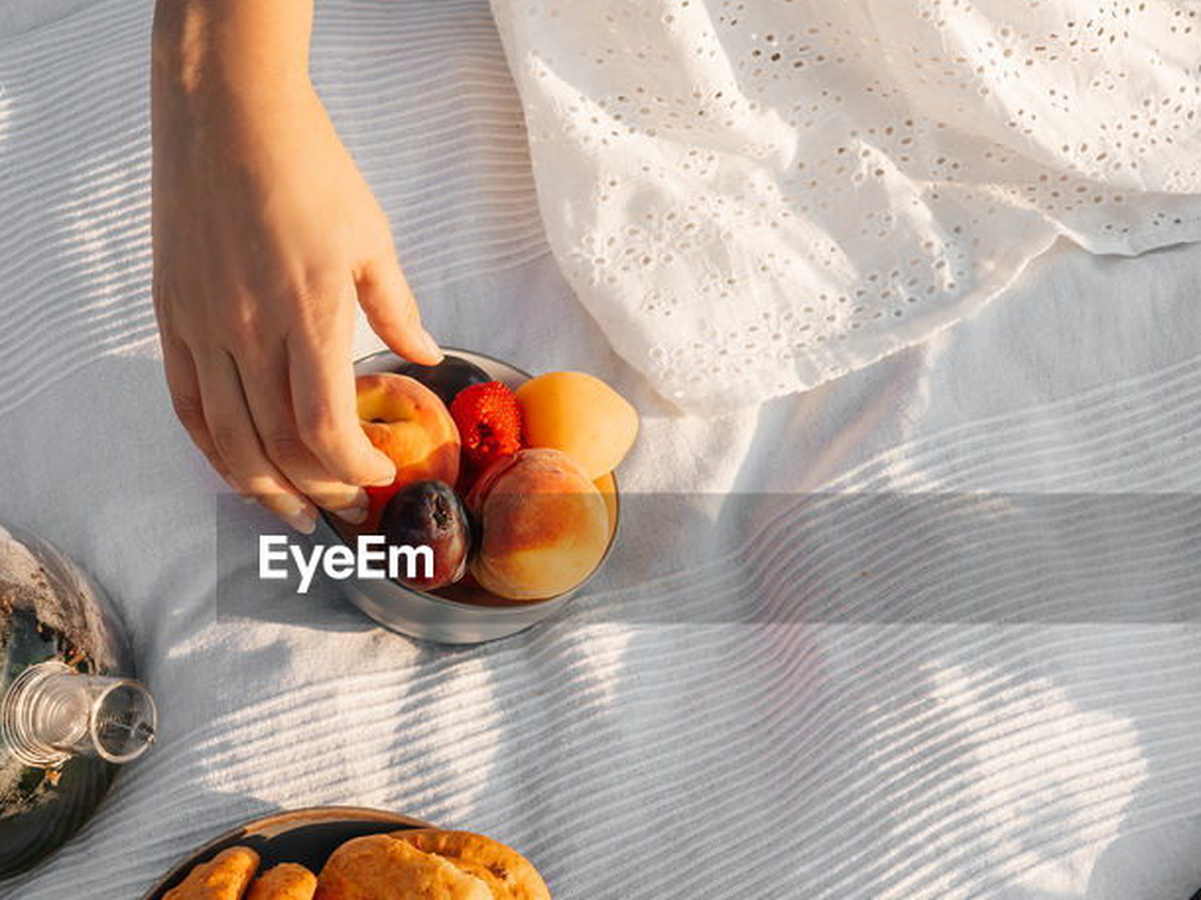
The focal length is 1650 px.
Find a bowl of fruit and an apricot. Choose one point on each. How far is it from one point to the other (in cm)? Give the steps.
Bowl of fruit: pixel (485, 493), depth ≈ 63.7 cm
Apricot: pixel (538, 526), depth ≈ 61.7 cm
Difference across the image ≈ 2.5 cm
Depth difference = 63.7 − 61.7 = 2.0 cm
Straight-line distance = √(difference across the image² + depth difference²) = √(2.5² + 2.0²) = 3.2 cm
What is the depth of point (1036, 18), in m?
0.725
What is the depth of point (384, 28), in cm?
81.9
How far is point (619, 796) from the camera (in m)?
0.691
